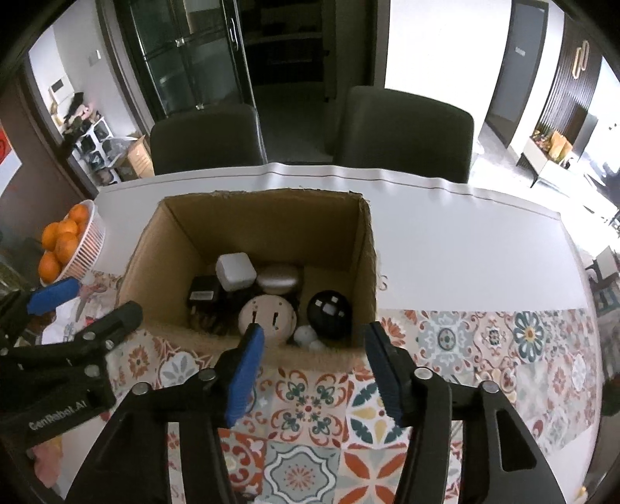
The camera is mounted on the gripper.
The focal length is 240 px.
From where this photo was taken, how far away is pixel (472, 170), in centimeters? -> 159.0
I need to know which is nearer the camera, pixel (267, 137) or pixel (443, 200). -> pixel (443, 200)
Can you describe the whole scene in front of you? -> You are looking down at a white table partly covered with a colourful patterned cloth, with an open box of small items on it and a basket of oranges at the left. Dark robot gripper arms reach in from the left and the bottom. Two dark chairs stand on the far side, with a glass-paned door and other parts of the home behind them.
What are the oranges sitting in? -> The oranges are in a white basket at the left side of the table.
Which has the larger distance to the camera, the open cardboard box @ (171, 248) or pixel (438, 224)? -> pixel (438, 224)
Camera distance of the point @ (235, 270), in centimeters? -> 29.6
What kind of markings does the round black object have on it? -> White or light patches
